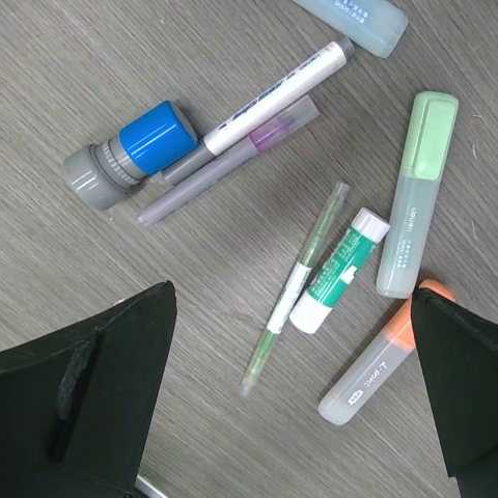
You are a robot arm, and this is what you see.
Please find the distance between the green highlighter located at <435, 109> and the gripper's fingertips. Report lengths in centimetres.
13.1
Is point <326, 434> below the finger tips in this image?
yes
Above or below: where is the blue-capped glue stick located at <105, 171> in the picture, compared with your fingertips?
above
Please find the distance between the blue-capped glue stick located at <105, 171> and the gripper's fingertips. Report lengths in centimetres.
12.1
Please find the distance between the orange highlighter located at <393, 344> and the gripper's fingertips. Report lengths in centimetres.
12.7
